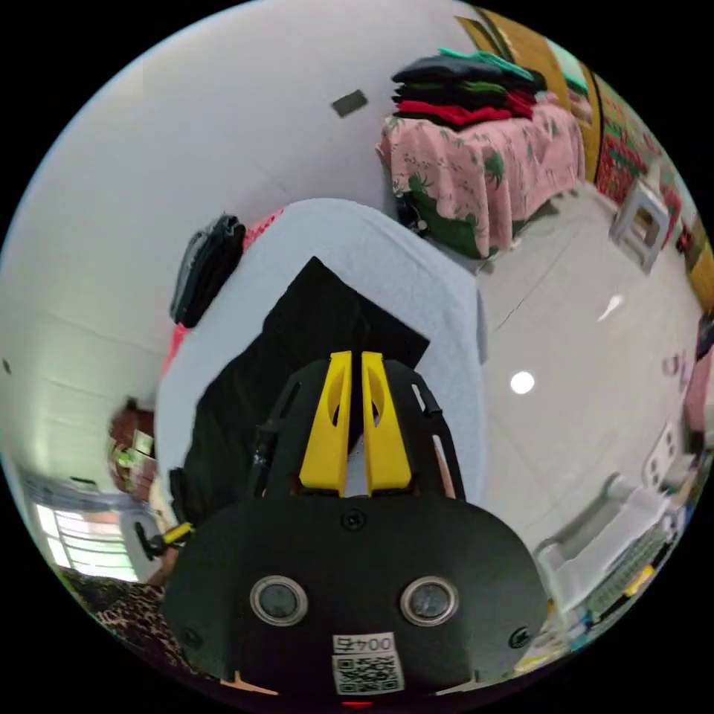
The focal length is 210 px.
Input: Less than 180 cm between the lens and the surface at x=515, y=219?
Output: Yes.
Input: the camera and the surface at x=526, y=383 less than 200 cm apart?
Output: Yes.
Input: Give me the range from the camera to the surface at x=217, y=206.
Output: 68.2 cm.
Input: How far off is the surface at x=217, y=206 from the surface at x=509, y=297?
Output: 175.4 cm.
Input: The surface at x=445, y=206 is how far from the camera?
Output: 81.7 cm.
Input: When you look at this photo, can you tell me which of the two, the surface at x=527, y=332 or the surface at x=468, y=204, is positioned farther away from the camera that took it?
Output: The surface at x=527, y=332.
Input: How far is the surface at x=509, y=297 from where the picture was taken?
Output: 110.5 cm.
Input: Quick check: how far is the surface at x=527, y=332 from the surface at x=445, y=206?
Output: 88.0 cm.
